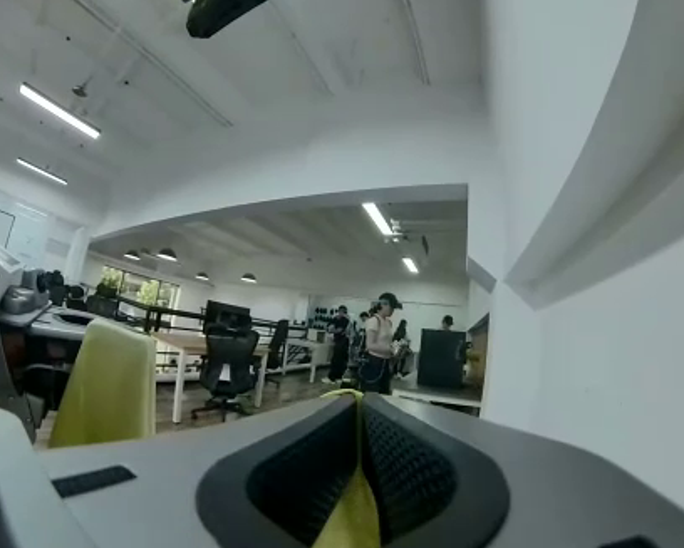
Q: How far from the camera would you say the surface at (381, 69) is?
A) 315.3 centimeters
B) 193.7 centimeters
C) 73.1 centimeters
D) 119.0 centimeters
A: B)
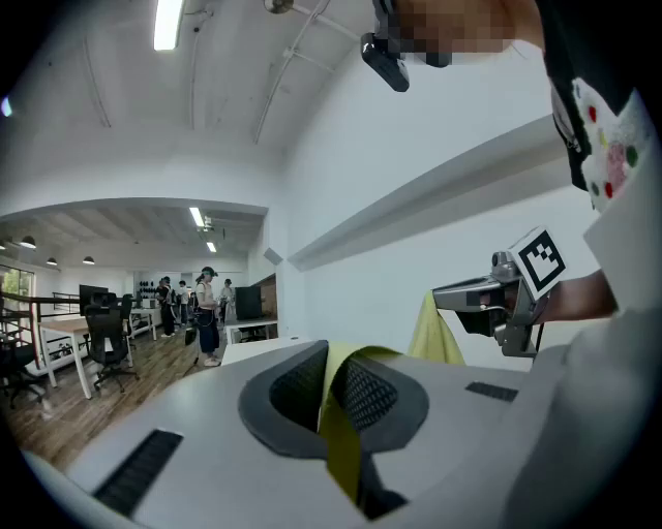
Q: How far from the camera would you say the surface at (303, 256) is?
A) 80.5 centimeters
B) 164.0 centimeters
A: B)
